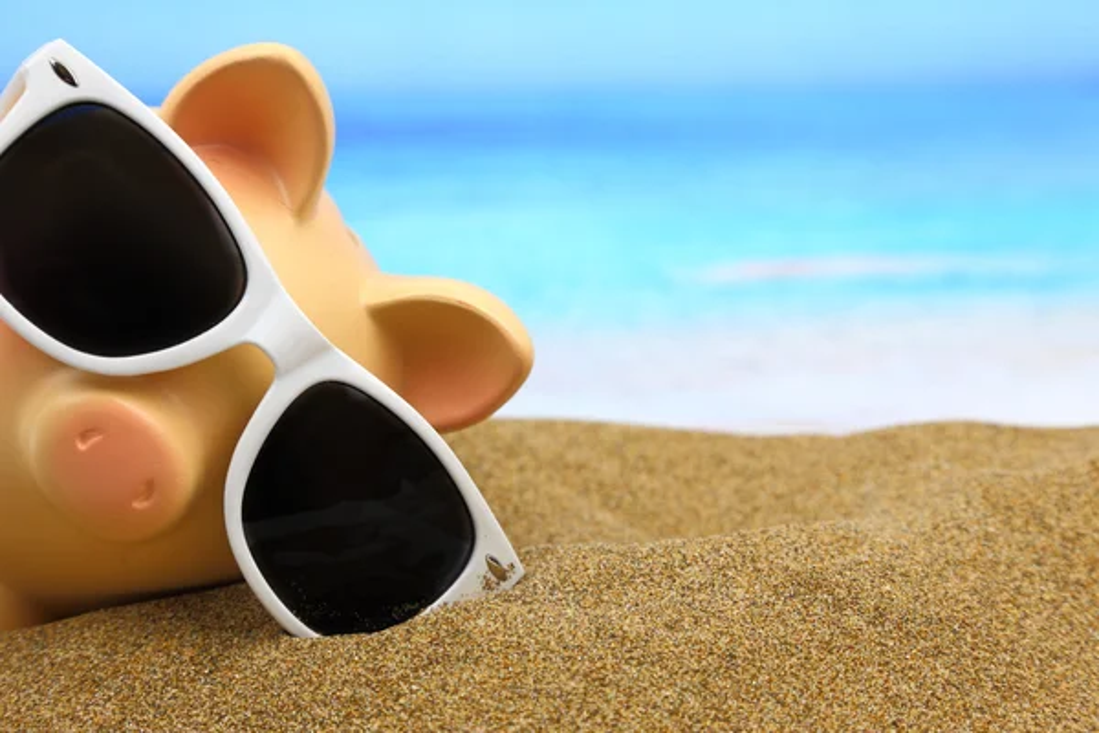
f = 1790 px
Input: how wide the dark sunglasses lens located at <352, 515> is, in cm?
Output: 5.3 cm
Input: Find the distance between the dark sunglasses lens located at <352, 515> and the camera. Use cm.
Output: 38.6 cm
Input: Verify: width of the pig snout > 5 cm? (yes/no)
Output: No
